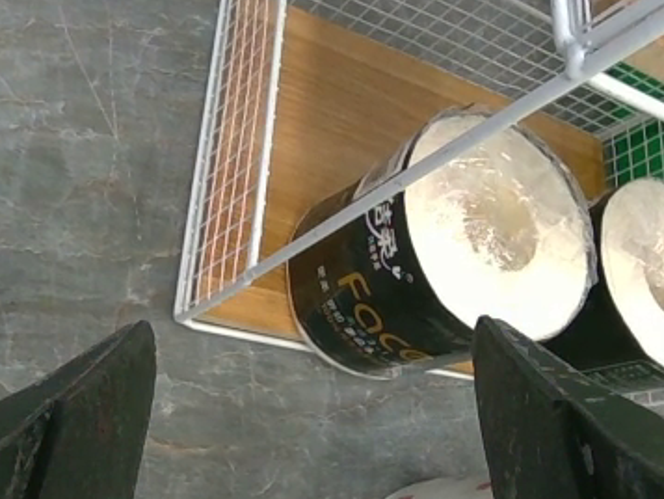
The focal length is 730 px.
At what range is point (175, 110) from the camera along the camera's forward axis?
371 millimetres

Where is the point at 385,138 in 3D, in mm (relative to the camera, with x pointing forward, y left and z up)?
(427, -31, 65)

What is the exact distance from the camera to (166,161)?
1.184ft

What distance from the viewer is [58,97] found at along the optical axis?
341mm

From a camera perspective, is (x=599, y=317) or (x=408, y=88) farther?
(x=408, y=88)

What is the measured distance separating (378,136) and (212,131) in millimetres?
102

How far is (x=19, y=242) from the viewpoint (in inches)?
12.33

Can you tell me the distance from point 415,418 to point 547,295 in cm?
12.6

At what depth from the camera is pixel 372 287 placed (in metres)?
0.30

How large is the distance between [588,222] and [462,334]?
8.8 centimetres

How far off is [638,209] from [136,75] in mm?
256

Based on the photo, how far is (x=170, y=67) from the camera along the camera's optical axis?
0.38 m

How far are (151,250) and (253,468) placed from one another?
0.11 metres

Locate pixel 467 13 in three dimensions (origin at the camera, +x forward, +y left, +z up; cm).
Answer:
(50.2, -9.4, 16.2)

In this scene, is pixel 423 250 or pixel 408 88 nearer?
pixel 423 250

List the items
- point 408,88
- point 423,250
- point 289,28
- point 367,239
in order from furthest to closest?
1. point 408,88
2. point 289,28
3. point 367,239
4. point 423,250

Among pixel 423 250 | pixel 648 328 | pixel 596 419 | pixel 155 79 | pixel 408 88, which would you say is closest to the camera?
pixel 596 419

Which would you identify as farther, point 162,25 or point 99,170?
point 162,25

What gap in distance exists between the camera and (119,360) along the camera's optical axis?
0.12 metres

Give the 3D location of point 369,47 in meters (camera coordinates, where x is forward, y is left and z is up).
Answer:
(0.440, -0.022, 0.122)

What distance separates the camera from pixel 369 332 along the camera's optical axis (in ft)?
1.04

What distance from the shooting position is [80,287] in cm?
32.1

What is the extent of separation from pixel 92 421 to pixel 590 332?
280 millimetres
